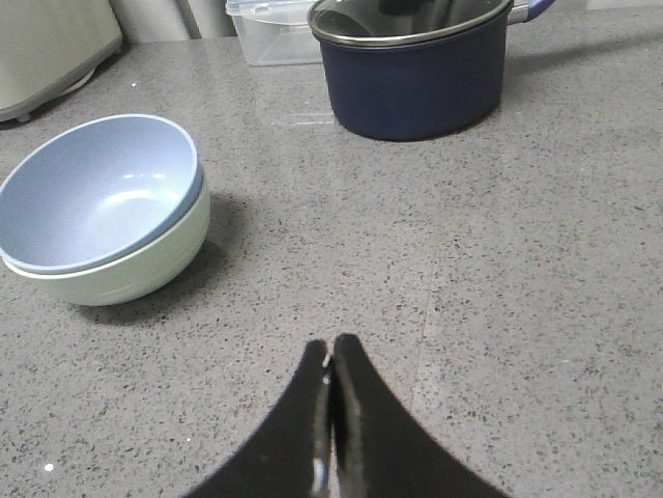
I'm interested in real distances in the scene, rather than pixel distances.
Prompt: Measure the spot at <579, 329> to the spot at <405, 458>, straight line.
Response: ~240 millimetres

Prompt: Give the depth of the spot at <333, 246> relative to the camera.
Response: ~355 millimetres

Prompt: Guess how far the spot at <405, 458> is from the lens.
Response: ~68 millimetres

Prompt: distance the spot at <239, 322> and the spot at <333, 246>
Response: ~84 millimetres

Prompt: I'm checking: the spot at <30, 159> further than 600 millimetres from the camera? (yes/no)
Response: no

